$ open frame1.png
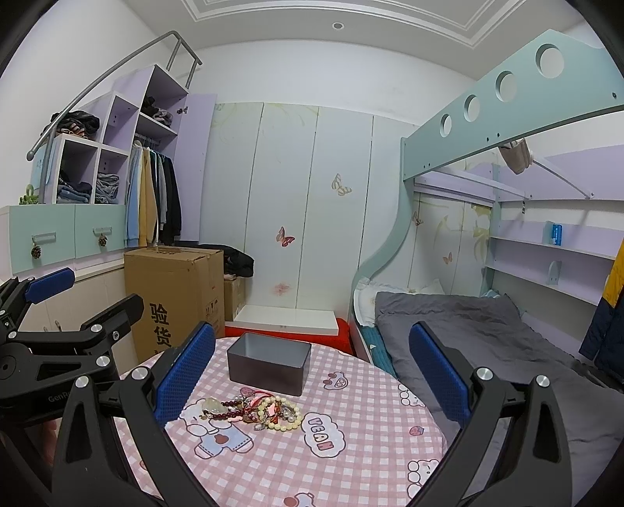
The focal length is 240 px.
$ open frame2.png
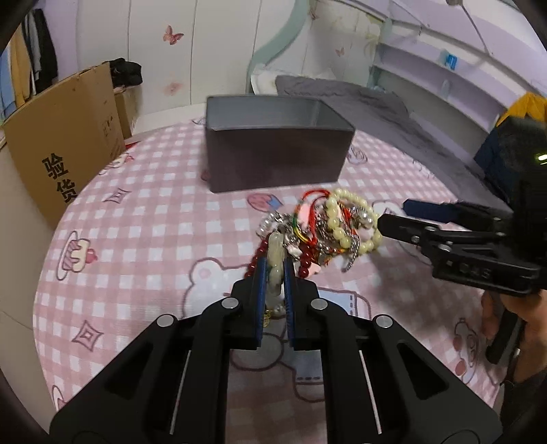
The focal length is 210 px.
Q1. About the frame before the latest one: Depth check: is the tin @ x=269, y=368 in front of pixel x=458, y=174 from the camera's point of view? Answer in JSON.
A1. {"answer": true}

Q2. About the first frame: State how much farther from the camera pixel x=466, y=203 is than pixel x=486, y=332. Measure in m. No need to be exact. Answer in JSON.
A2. {"answer_m": 0.6}

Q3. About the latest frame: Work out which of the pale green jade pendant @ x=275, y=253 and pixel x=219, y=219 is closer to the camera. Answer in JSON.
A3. {"answer": "pale green jade pendant @ x=275, y=253"}

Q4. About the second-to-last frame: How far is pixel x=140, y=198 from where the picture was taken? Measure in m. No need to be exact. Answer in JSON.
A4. {"answer_m": 1.0}

